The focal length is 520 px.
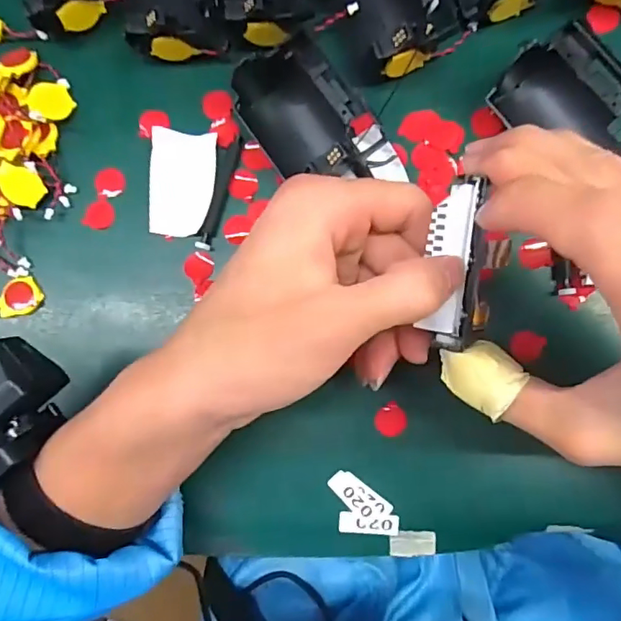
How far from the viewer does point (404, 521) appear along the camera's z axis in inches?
10.52

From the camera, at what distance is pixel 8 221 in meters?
0.288

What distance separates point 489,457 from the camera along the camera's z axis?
263 mm

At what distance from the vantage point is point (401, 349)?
22.6 cm

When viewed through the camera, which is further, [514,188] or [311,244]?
[311,244]

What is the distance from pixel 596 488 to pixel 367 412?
0.120m

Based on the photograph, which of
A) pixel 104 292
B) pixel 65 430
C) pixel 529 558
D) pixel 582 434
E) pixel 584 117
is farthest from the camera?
pixel 529 558

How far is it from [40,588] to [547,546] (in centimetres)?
36.3

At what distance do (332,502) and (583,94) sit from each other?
9.49 inches

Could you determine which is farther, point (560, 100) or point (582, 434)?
point (560, 100)

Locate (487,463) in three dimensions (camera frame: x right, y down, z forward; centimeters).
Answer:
(9.1, 7.9, 26.3)

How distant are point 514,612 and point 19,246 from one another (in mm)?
406

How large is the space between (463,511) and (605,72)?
229 millimetres

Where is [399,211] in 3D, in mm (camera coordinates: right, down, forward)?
(35, -38, 202)

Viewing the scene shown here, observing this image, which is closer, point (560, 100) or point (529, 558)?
point (560, 100)

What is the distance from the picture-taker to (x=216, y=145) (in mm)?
281

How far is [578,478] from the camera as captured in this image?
0.256 meters

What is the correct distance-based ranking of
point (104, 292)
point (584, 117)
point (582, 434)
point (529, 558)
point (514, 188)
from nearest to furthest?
1. point (514, 188)
2. point (582, 434)
3. point (584, 117)
4. point (104, 292)
5. point (529, 558)

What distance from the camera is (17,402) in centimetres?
21.2

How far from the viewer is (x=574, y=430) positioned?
0.594 ft

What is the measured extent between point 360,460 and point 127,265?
16.3 centimetres

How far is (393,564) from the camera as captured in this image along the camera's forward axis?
422mm

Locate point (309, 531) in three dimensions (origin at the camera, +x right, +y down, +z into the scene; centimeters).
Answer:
(0.0, 11.5, 26.9)
